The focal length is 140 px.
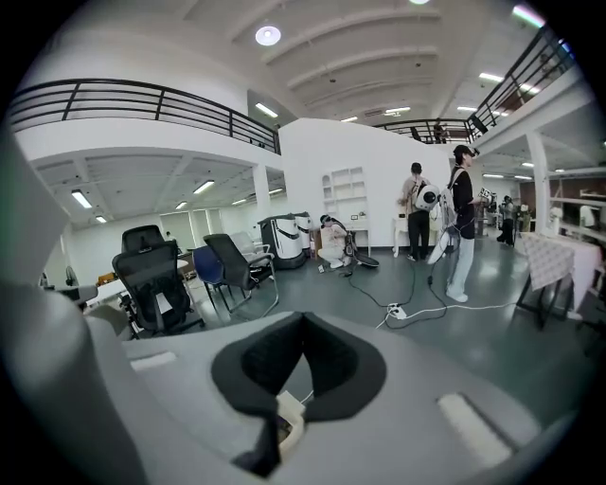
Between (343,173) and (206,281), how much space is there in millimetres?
3310

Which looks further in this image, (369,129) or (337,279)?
(369,129)

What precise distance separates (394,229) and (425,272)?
132.3 centimetres

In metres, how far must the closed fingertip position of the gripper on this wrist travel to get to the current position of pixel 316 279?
2.218

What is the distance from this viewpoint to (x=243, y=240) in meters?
2.411

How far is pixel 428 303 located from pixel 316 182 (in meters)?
3.235

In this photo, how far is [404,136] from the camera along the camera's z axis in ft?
7.650

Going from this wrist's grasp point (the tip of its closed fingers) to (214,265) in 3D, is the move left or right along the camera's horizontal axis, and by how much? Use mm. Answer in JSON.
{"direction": "left", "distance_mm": 1254}

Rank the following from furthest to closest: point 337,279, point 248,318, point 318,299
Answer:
point 337,279, point 318,299, point 248,318

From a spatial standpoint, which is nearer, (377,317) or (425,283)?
(377,317)

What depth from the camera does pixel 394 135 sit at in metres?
2.417

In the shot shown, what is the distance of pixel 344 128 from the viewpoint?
2826 millimetres

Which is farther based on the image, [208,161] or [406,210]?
[208,161]

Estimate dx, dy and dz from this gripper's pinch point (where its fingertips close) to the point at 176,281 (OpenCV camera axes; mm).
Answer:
(-1102, 307, 867)

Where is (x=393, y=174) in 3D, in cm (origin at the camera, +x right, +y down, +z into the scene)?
(190.0, -140.2, 261.3)

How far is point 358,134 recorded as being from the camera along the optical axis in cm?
272.4

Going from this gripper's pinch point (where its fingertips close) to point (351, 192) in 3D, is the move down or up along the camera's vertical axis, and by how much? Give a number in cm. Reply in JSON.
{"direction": "up", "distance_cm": 113.0}

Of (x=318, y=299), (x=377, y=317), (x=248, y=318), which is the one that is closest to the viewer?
(x=377, y=317)

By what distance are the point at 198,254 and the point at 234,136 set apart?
9.052 ft

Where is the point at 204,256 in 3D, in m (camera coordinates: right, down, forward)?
(-1.373, 0.217, 1.724)

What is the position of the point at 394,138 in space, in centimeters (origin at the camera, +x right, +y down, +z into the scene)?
(196.7, -222.4, 243.3)

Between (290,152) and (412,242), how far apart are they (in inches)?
146.31

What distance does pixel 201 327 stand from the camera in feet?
4.215

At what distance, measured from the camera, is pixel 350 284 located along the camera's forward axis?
192.2 cm

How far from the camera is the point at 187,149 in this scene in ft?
5.499

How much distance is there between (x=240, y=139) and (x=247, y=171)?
4.446 ft

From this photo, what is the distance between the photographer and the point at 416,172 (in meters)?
1.990
